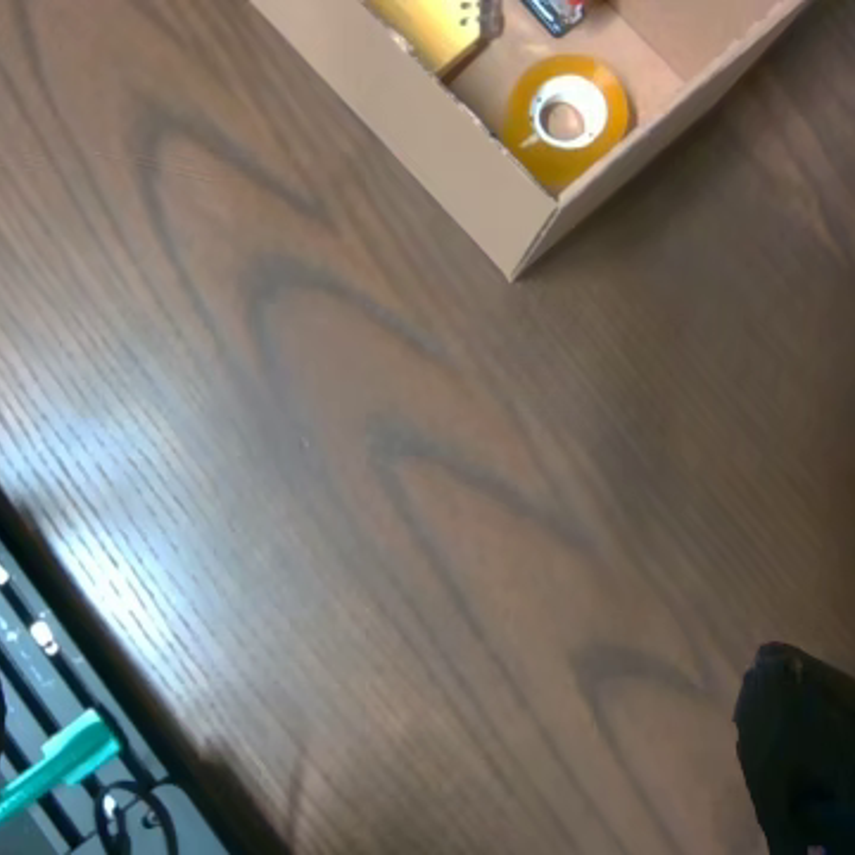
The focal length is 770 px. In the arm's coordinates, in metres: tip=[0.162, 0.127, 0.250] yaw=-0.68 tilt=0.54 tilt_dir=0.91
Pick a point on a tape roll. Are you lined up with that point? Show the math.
Tape roll: pixel (566, 117)
Where the gripper would land: (367, 561)
Offset right in the image ~ 0.093 m
Offset up in the image ~ 0.206 m
Image right, in the arm's axes = (cos(yaw), sin(yaw)) = (cos(-0.68), sin(-0.68)) = (0.778, -0.629)
Image up, in the arm's axes = (-sin(yaw), cos(yaw)) = (0.629, 0.778)
Move = offset right * image right + offset up * image up = 0.093 * (0.778, -0.629) + 0.206 * (0.629, 0.778) = (0.202, 0.102) m
Target = tip + move = (0.162, 0.127) + (0.202, 0.102) = (0.364, 0.229) m
Length of the move = sqrt(0.202**2 + 0.102**2) = 0.226 m
Lined up (within 0.02 m)? 0.226 >= 0.02, so no
